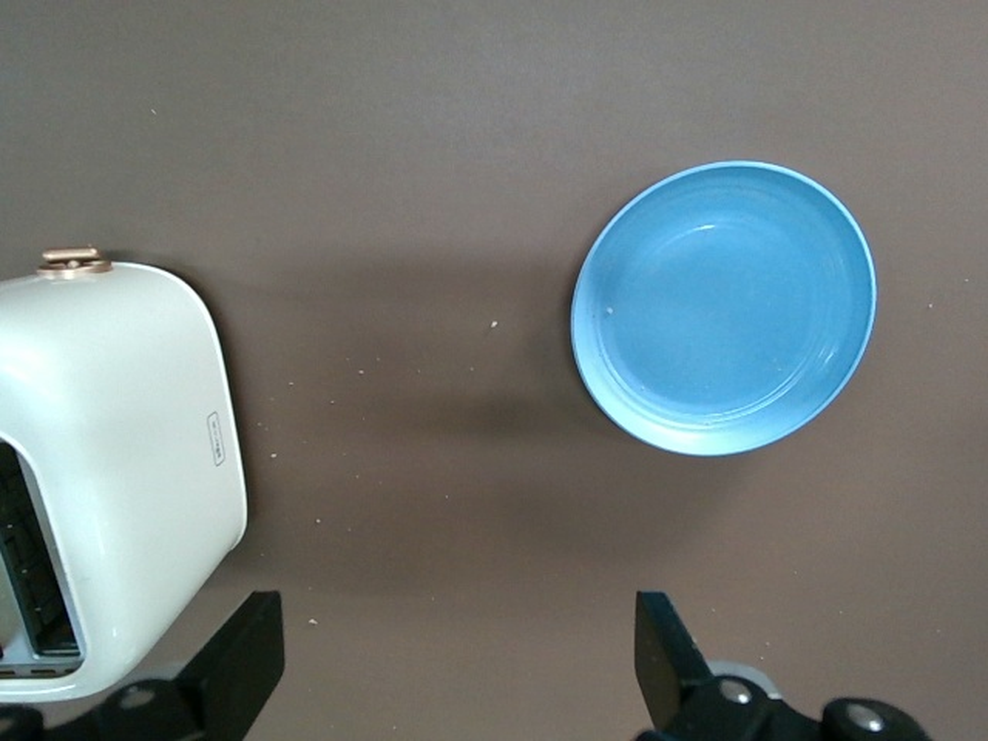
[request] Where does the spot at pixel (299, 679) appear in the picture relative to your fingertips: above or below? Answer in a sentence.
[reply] In the picture, the spot at pixel (299, 679) is below the fingertips.
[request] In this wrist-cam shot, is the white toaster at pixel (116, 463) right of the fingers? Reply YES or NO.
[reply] NO
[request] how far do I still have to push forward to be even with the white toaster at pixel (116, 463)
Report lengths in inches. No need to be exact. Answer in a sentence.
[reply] The gripper's remaining advance to be level with the white toaster at pixel (116, 463) is 6 in.
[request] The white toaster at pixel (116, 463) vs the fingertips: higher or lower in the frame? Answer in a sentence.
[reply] In the frame, the white toaster at pixel (116, 463) appears higher than the fingertips.
